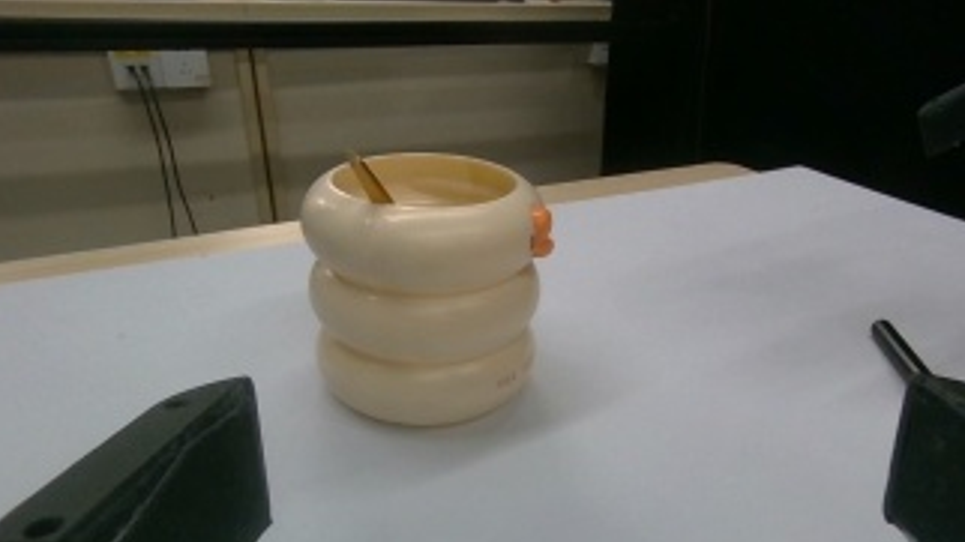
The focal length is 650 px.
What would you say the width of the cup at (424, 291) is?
Probably around 9.5 centimetres.
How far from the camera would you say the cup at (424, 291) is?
About 24.9 centimetres from the camera.
